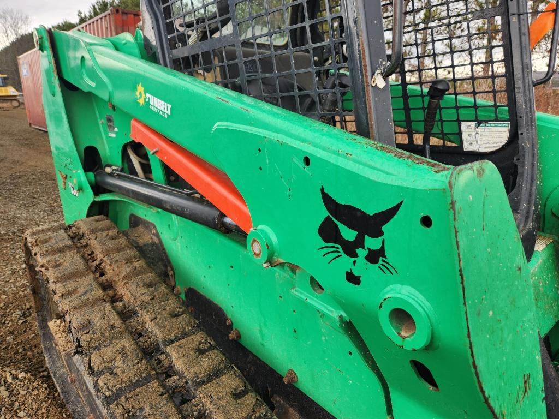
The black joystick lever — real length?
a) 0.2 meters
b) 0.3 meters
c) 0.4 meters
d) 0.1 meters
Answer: b
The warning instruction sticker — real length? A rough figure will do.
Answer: 0.2 meters
